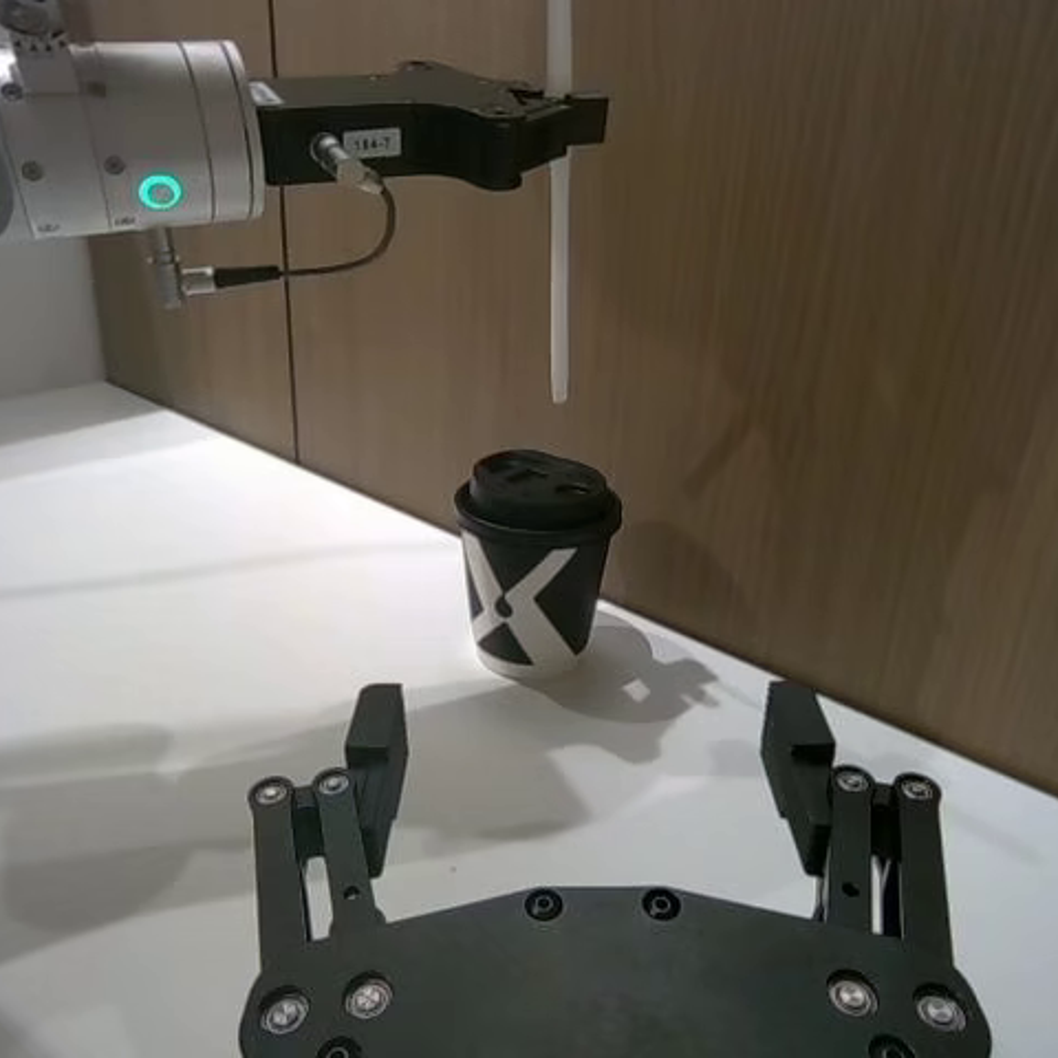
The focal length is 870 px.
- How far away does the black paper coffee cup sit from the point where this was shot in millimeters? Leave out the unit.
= 435
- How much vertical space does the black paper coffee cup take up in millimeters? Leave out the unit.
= 107
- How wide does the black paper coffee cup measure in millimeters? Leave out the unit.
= 72
